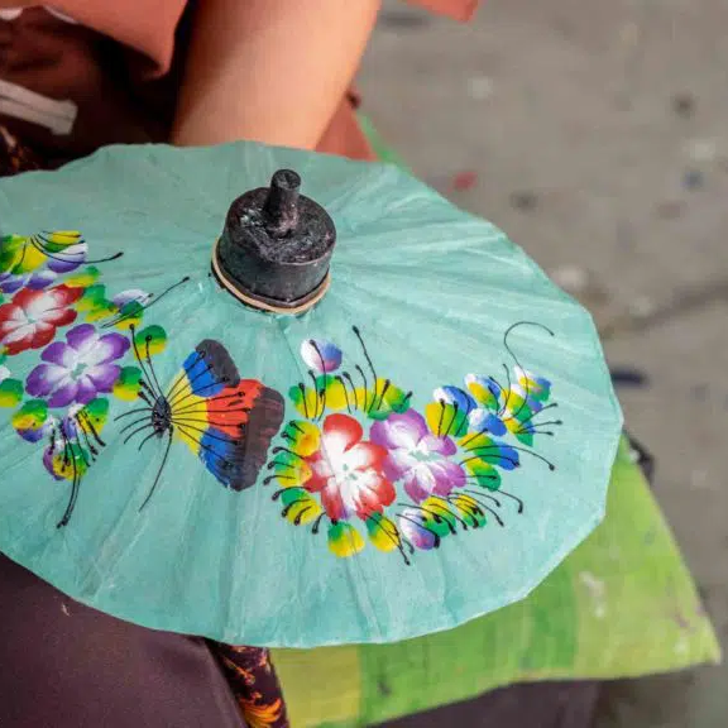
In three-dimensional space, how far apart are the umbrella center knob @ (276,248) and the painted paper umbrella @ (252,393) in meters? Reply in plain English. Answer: The distance of the umbrella center knob @ (276,248) from the painted paper umbrella @ (252,393) is about 0.067 m.
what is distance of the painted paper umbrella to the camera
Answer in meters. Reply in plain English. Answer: Seen from the camera, the painted paper umbrella lies at a depth of 0.700 m.
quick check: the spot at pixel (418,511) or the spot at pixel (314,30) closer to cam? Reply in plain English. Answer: Between the spot at pixel (418,511) and the spot at pixel (314,30), the lens is nearest to the spot at pixel (418,511).
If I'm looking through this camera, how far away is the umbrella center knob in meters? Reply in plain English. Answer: Along the camera's viewing axis, the umbrella center knob is 0.702 m out.
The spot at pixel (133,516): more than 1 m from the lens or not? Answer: No.
